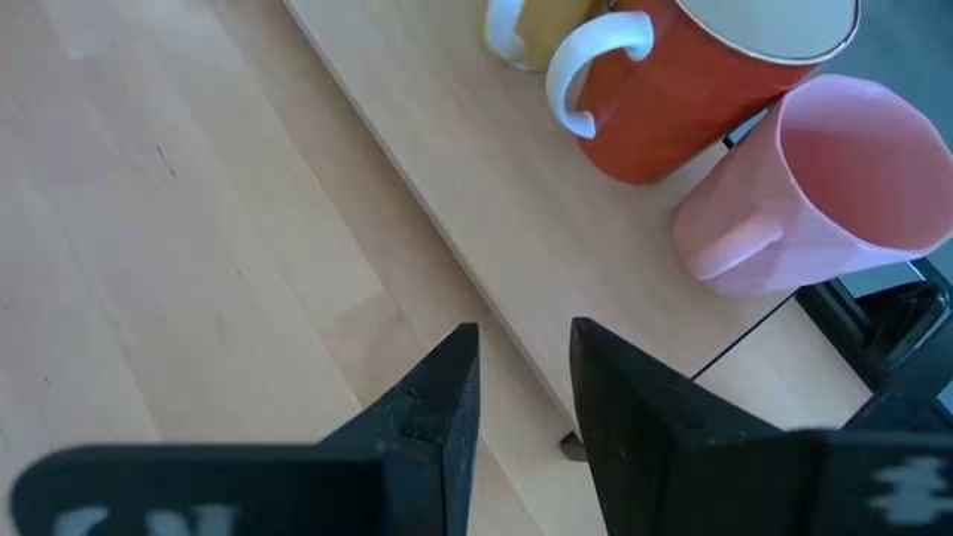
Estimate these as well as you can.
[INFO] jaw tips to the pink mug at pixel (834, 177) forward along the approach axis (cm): 15.2
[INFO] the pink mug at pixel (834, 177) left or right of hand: right
